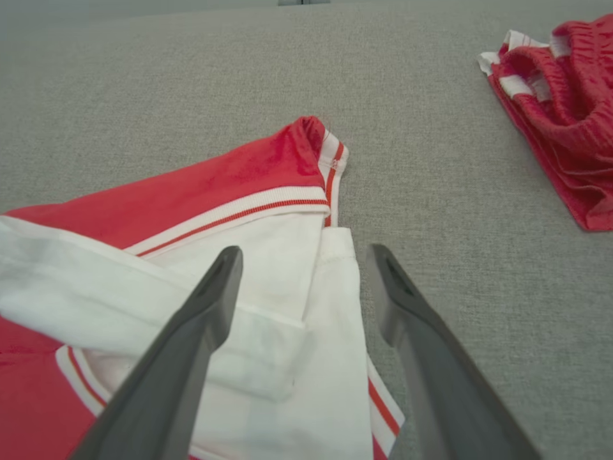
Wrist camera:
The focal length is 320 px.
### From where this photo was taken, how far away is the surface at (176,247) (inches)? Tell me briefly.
Measured from the camera, the surface at (176,247) is 6.1 in away.

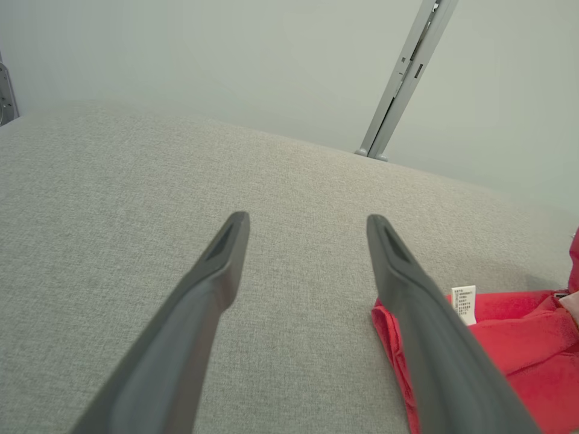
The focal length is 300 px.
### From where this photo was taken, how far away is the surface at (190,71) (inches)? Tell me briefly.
Measured from the camera, the surface at (190,71) is 28.7 in away.

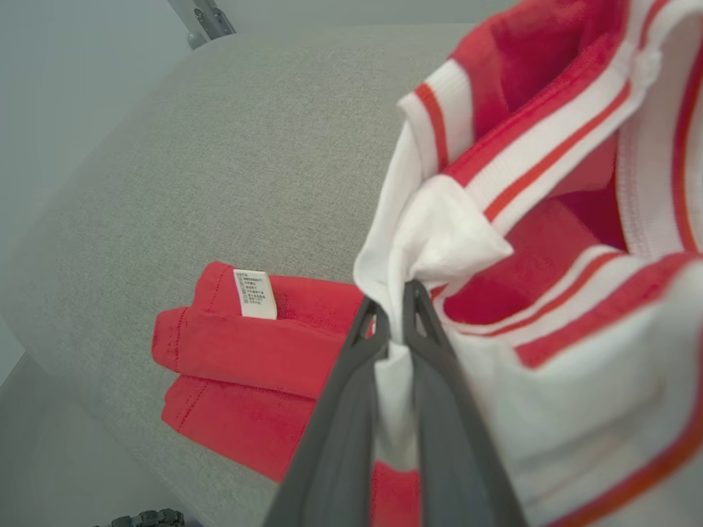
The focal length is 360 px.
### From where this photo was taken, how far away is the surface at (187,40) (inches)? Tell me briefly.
Measured from the camera, the surface at (187,40) is 36.7 in away.

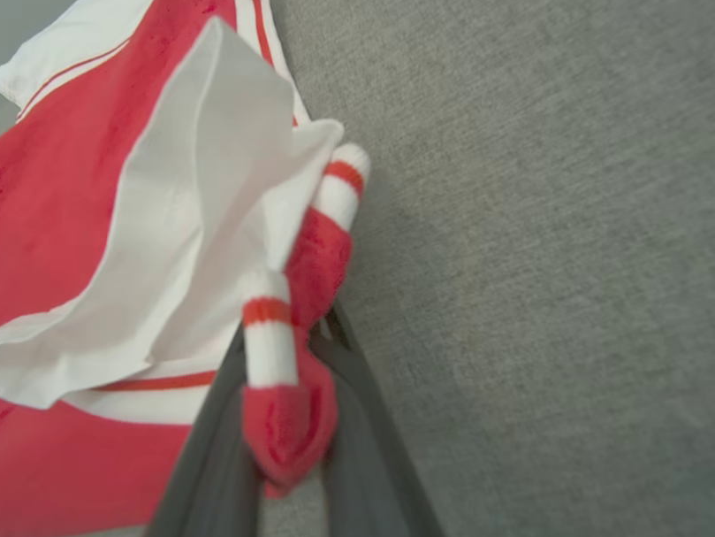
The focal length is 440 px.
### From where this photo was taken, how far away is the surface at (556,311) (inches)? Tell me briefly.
Measured from the camera, the surface at (556,311) is 4.2 in away.

